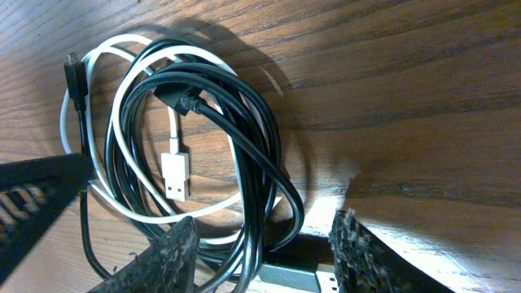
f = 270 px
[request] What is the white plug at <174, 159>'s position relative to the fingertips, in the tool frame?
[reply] left by 43 millimeters, then up by 8 millimeters, then forward by 48 millimeters
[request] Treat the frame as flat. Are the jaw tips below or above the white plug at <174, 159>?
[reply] below
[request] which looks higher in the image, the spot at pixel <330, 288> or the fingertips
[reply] the fingertips
